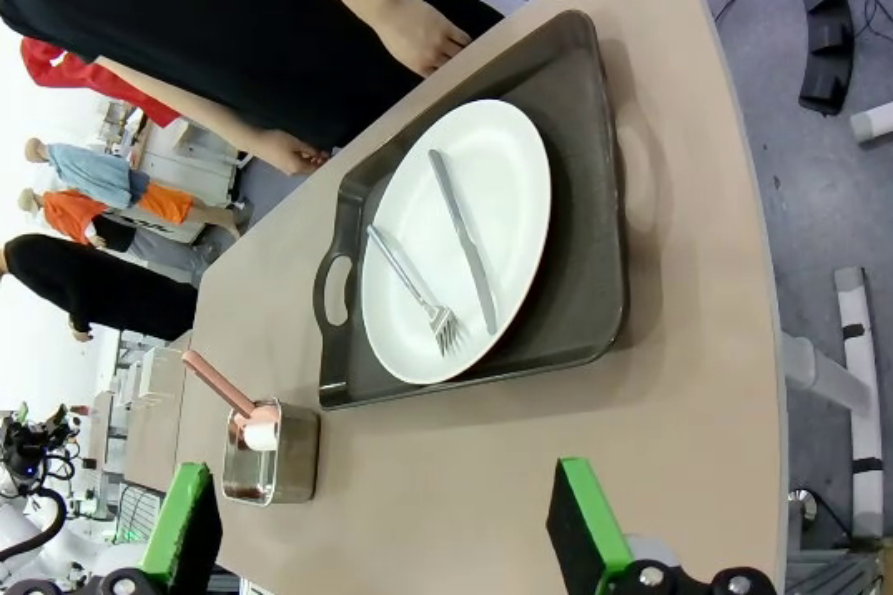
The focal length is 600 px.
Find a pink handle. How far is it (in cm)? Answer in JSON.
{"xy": [190, 356], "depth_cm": 68.9}
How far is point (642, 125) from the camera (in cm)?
39.0
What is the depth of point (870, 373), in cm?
86.3
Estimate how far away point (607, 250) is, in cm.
39.2
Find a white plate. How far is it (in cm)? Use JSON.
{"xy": [489, 143], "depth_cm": 50.6}
